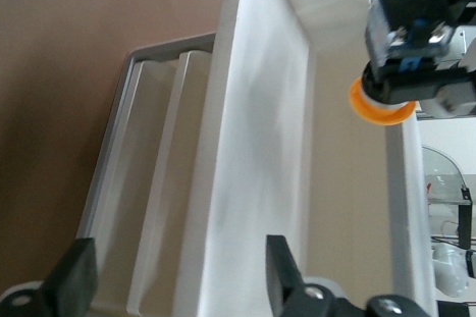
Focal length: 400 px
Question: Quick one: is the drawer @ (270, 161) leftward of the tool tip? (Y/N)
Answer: N

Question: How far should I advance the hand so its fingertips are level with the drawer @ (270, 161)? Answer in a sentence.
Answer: The fingertips would draw level with the drawer @ (270, 161) after a forward move of 9.4 centimeters.

